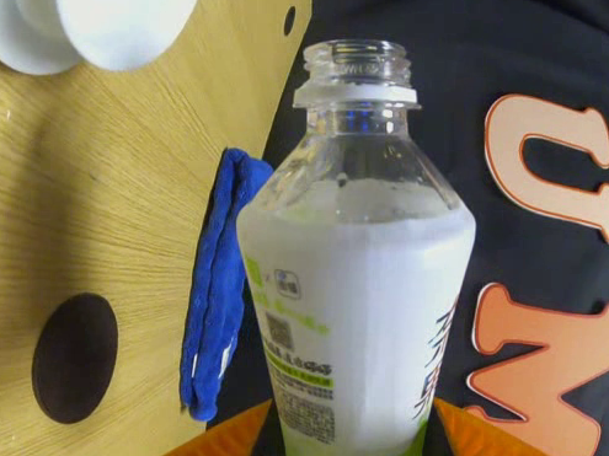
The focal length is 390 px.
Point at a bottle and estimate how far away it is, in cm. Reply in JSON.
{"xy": [357, 294], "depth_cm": 8.2}
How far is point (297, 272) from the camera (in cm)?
8.3
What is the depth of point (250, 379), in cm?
52.7
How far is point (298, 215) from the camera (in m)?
0.083
